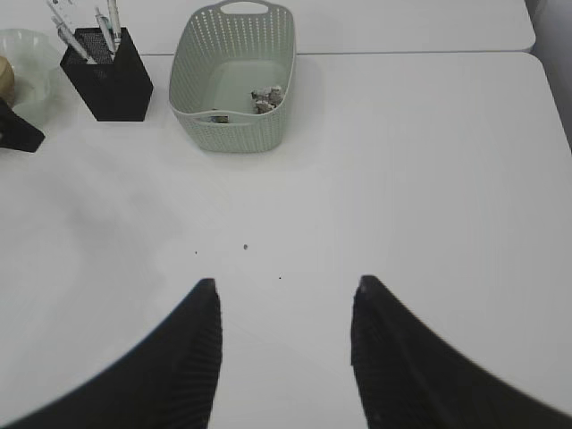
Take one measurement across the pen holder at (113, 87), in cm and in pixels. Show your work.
Actual size ≈ 9.5 cm
Edge pixels: (76, 90), (140, 60)
Apparent size = √((140 - 76)² + (90 - 60)²) = 71 px
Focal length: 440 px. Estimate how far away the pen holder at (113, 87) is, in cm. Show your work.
Depth = focal length · actual size / apparent size = 440 · 9.5 / 71 = 58.9 cm
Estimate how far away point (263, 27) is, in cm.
64.5
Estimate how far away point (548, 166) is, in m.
0.557
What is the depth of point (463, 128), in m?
0.598
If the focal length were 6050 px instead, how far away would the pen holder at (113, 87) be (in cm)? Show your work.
Depth = focal length · actual size / apparent size = 6050 · 9.5 / 71 = 809.5 cm
